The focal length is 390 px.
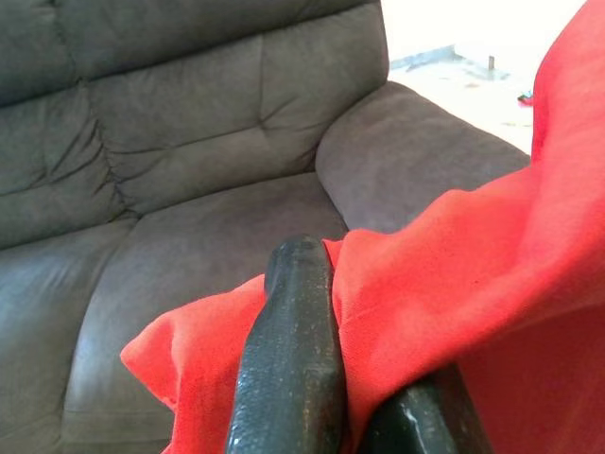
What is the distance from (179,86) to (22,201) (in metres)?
0.459

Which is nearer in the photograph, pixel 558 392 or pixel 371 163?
pixel 558 392

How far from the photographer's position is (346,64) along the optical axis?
0.847 metres

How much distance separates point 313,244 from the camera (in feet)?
0.262

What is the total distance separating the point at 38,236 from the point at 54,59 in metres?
0.407

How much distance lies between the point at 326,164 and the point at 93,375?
55.4 centimetres

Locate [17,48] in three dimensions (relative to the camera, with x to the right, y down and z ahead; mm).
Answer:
(-605, -369, 811)

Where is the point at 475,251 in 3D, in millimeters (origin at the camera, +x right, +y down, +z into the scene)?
(29, 5, 65)

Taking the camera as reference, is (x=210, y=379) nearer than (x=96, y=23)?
Yes

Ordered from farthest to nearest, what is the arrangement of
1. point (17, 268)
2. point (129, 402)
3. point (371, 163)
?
point (17, 268) → point (371, 163) → point (129, 402)

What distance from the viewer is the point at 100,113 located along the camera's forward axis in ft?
2.888

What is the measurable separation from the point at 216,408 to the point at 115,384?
1.837 ft

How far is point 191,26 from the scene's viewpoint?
80.6 cm

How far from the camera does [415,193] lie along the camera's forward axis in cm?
53.5

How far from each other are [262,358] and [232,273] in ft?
1.857

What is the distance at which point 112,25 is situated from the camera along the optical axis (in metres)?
0.797

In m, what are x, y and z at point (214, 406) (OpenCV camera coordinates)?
(-0.017, 0.033, 0.070)

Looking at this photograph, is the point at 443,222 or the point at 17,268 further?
the point at 17,268

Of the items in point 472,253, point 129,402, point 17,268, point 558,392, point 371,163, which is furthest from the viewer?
point 17,268

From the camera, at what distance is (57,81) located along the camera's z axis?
2.824ft

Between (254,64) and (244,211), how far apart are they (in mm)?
332

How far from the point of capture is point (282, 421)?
0.051m

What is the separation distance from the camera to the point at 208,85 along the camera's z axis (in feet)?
2.789
